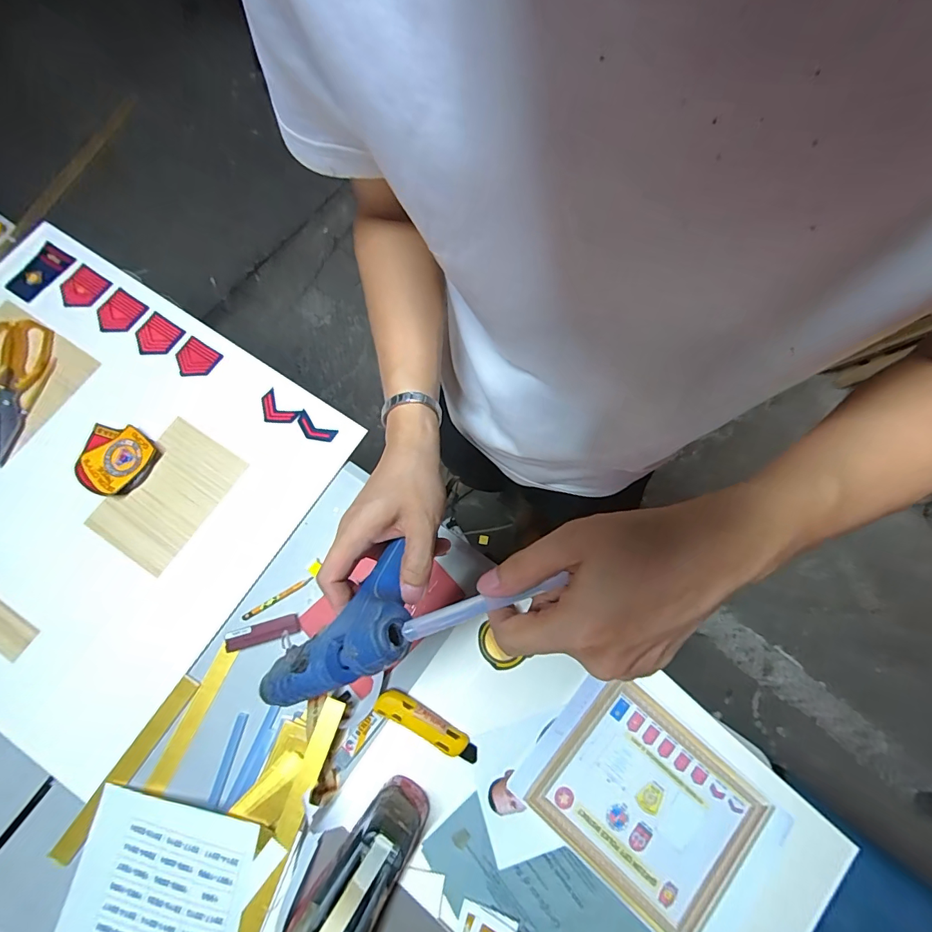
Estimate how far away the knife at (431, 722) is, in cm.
56.9
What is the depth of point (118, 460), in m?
0.630
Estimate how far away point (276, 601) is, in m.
0.612
